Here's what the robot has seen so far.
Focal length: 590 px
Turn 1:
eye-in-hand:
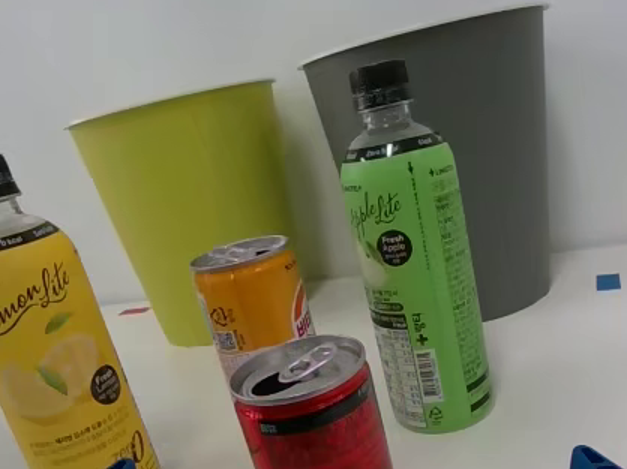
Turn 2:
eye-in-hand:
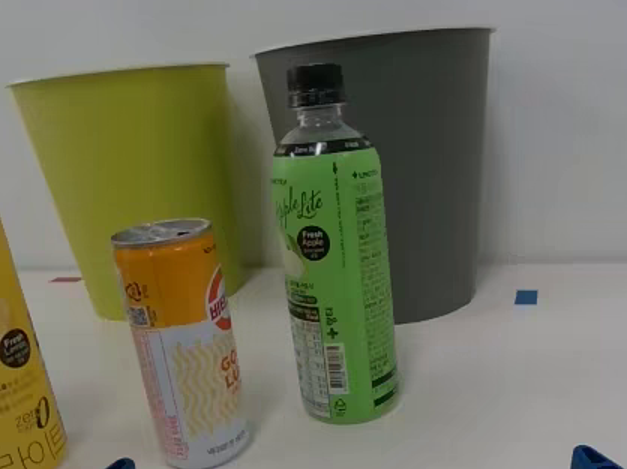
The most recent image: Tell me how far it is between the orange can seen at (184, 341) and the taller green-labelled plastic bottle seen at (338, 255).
9.3 cm
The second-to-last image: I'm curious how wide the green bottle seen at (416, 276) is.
6.1 cm
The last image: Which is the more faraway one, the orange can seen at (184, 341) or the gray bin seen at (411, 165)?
the gray bin
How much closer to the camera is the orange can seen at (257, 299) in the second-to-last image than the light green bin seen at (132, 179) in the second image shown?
23.8 cm
